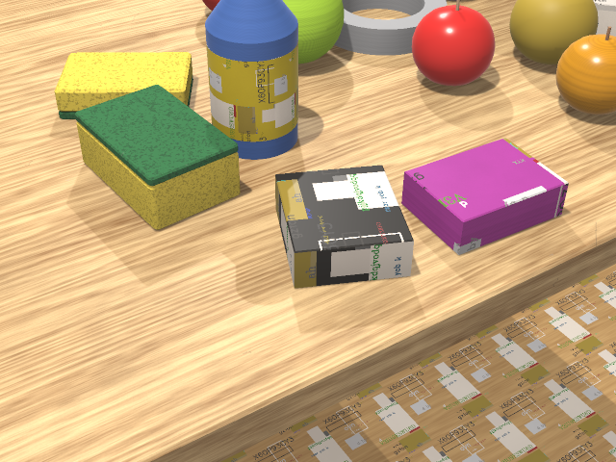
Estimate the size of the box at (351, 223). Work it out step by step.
Real size ≈ 7.5 cm
Endpoints: (281, 231), (404, 218)
Apparent size = √((404 - 281)² + (231 - 218)²) = 124 px
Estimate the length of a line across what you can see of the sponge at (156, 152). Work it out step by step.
Real size ≈ 7.5 cm
Endpoints: (118, 194), (195, 113)
Apparent size = √((195 - 118)² + (194 - 113)²) = 112 px
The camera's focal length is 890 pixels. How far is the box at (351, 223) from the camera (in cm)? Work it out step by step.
Depth = focal length × real size / apparent size = 890 × 7.5 / 124 = 53.8 cm
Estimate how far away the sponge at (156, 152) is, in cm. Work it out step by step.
Depth = focal length × real size / apparent size = 890 × 7.5 / 112 = 59.6 cm
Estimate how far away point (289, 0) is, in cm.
69.0
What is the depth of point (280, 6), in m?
0.586
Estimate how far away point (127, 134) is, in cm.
57.9
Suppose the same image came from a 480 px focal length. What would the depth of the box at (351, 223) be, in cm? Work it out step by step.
Depth = focal length × real size / apparent size = 480 × 7.5 / 124 = 29.0 cm
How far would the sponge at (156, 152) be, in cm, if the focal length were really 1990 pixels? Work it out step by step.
Depth = focal length × real size / apparent size = 1990 × 7.5 / 112 = 133.3 cm
